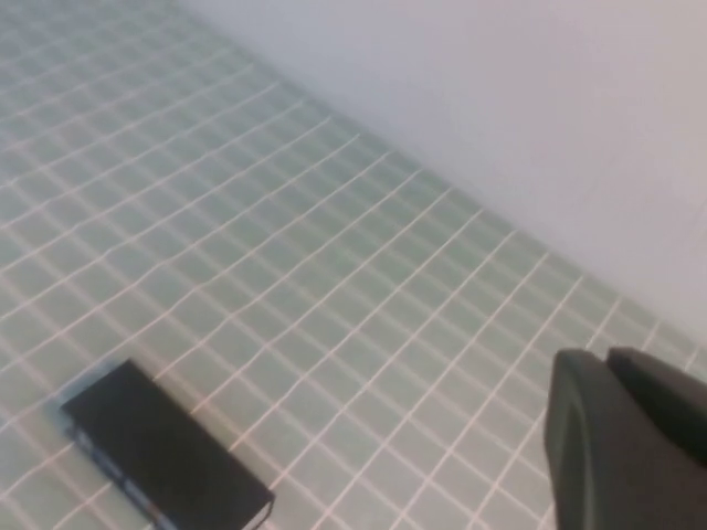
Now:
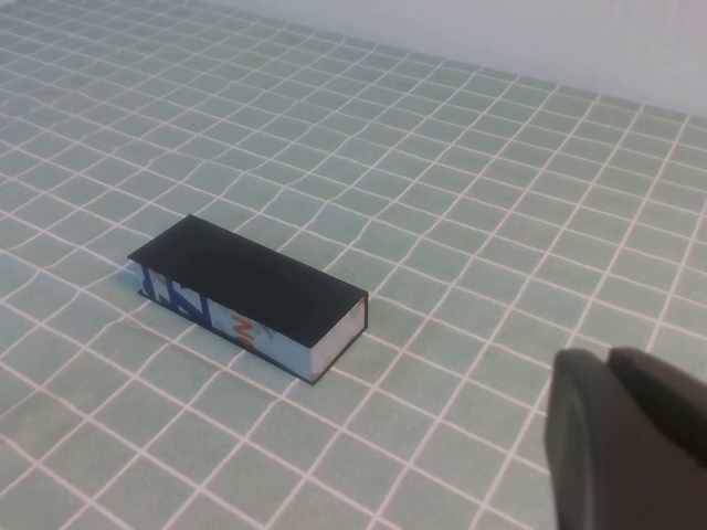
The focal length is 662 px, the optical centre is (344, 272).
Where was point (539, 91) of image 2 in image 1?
[492, 235]
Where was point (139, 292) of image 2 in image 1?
[66, 430]
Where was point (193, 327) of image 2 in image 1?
[109, 486]
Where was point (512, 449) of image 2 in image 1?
out of view
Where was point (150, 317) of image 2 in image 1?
[71, 463]
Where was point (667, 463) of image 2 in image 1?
on the gripper
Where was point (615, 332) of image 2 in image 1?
out of view
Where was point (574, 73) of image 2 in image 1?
[528, 225]
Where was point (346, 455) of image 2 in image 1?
out of view
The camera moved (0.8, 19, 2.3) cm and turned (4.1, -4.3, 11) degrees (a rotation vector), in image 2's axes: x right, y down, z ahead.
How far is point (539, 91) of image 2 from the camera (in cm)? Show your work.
Match in image 1: (492, 235)
Lens distortion: small
Without the rotation = (492, 235) rotated by (-4.1, 4.3, -11) degrees = (539, 249)
Shift in y = 249 − 91 = 158 px
Pixels from centre = 249 − 272 = -23 px
Depth = (focal length × move down − pixels from centre × move ahead) ÷ shift = (662 × 19 − (-23) × 2.3) ÷ 158 = (12578 − (-52.9)) ÷ 158 = 12630.9 ÷ 158 = 79.9 cm
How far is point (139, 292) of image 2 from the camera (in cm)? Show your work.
Match in image 1: (66, 430)
Lens distortion: small
Without the rotation = (66, 430) rotated by (-4.1, 4.3, -11) degrees = (156, 522)
Shift in y = 522 − 292 = 230 px
Pixels from centre = 522 − 272 = 250 px
Depth = (focal length × move down − pixels from centre × move ahead) ÷ shift = (662 × 19 − 250 × 2.3) ÷ 230 = (12578 − 575) ÷ 230 = 12003 ÷ 230 = 52.2 cm
